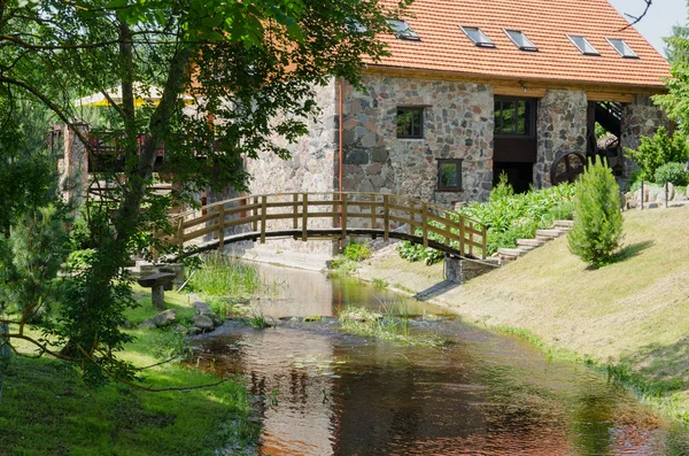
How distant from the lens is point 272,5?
611 centimetres

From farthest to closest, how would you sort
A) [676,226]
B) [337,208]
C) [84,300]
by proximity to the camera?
[337,208]
[676,226]
[84,300]

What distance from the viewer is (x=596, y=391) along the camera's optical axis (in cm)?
1234

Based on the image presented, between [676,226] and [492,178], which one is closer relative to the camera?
[676,226]

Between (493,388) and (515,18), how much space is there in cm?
1980

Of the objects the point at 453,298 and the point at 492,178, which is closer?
the point at 453,298

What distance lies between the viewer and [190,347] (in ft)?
45.2

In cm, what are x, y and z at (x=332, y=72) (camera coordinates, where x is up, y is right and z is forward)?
(198, -15, 1182)

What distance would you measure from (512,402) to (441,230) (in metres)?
9.79

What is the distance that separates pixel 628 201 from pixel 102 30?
16217 millimetres

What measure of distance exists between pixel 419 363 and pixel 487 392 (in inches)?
78.0

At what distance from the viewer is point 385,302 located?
20.3m

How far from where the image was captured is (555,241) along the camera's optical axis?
2125 centimetres

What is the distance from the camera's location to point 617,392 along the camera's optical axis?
12.3 meters

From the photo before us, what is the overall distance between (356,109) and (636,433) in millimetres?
16754

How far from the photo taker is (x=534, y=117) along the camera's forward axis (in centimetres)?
2859

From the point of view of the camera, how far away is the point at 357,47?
12.1 meters

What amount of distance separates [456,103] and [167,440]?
19579mm

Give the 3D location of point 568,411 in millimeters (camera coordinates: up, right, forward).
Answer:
(-2250, 2749, 11336)

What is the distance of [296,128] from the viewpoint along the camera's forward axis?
36.8 feet

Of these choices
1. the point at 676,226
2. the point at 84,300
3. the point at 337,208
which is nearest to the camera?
the point at 84,300

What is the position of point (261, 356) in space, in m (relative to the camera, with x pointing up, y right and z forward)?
(-2.00, -1.30, 14.41)

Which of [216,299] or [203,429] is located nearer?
[203,429]
